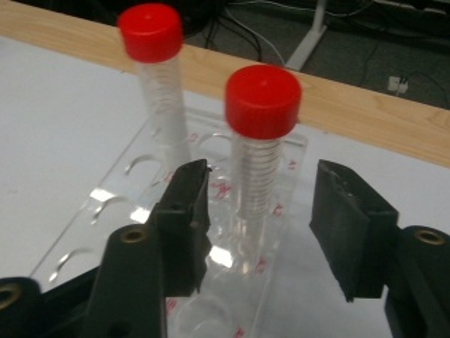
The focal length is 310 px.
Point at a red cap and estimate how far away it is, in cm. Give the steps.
Pixel: (149, 24)
Edges: (125, 39), (181, 25)
Apparent size = sqrt((181 - 125)^2 + (39 - 25)^2) = 58 px
Physical size: about 1.9 cm
Distance from the camera = focal length * physical size / apparent size = 310 * 1.9 / 58 = 10.2 cm
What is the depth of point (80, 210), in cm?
20.4
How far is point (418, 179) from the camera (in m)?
0.218
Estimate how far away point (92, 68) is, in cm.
30.3
